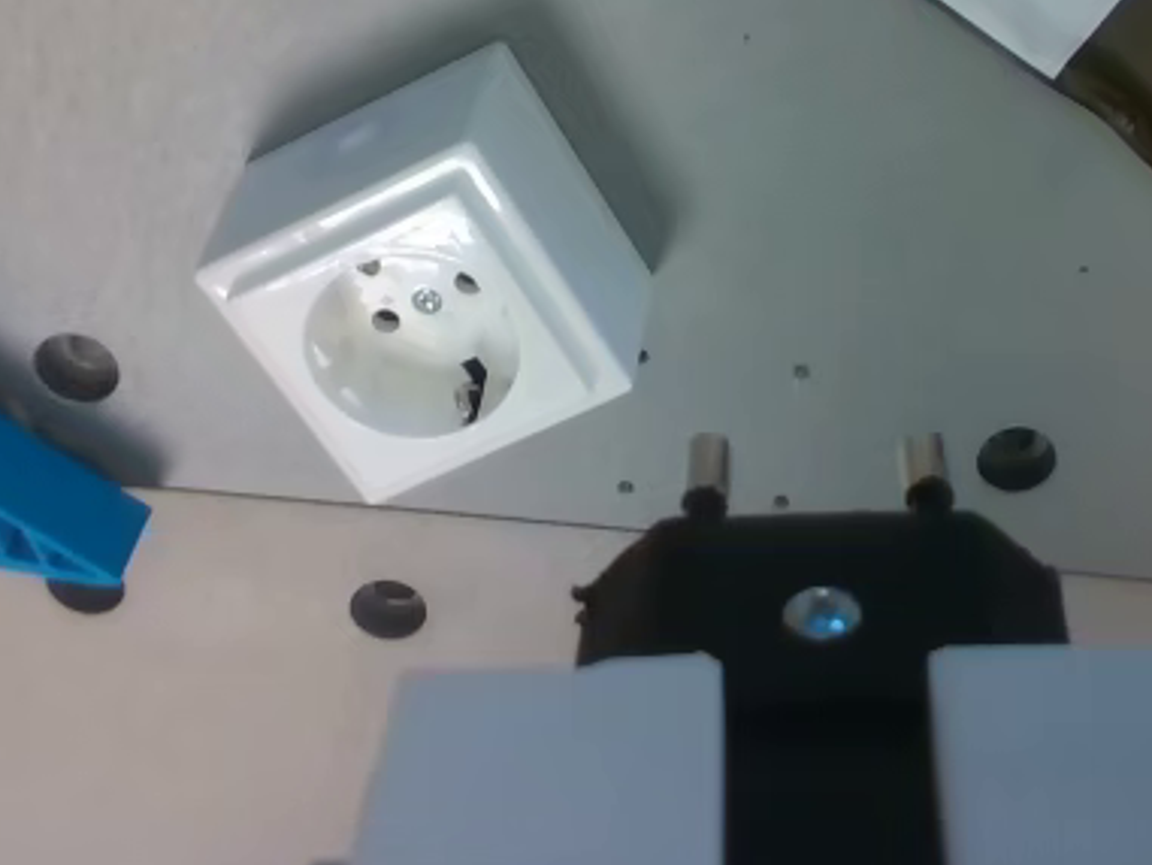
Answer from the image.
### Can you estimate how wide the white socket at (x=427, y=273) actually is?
About 7.5 cm.

